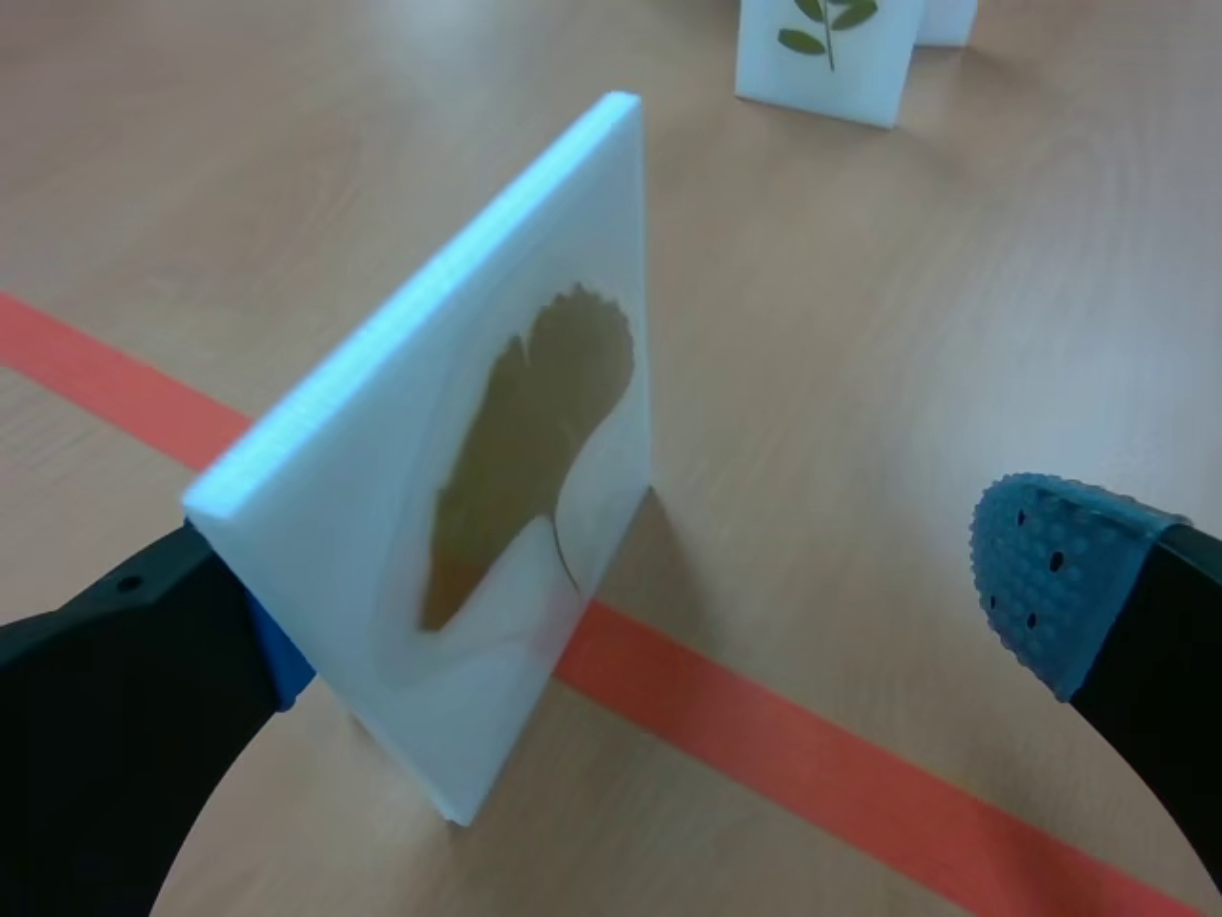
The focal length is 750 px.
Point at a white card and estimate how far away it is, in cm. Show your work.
Location: (833, 58)
Opposite edges: (737, 51), (907, 64)
Span in pixels = sqrt((907 - 737)^2 + (64 - 51)^2) = 170 px
True span ≈ 6.0 cm
Depth = focal length * true span / span in pixels = 750 * 6.0 / 170 = 26.5 cm
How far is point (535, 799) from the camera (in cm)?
14.7
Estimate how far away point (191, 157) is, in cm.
27.9
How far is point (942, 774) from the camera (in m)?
0.147
